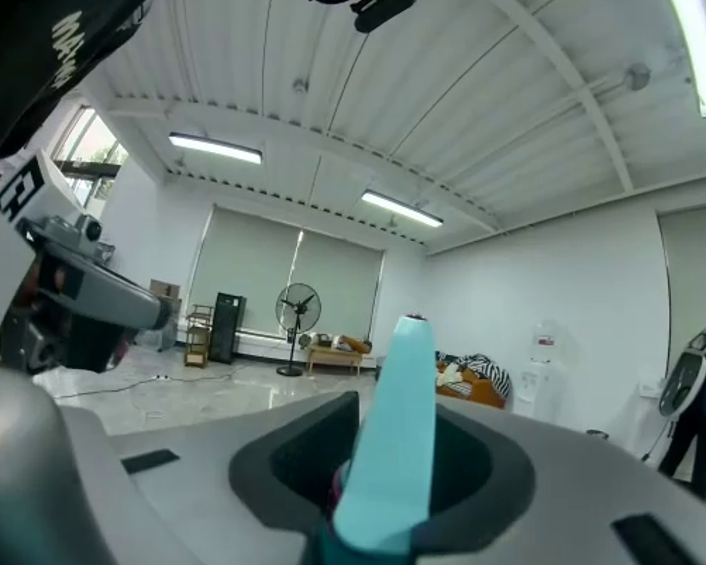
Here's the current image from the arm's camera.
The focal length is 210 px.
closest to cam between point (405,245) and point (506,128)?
Point (506,128) is the nearer one.
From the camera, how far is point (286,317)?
Point (286,317) sits about 3.51 m away.
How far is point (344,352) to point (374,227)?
Roughly 2.55 m in a straight line.
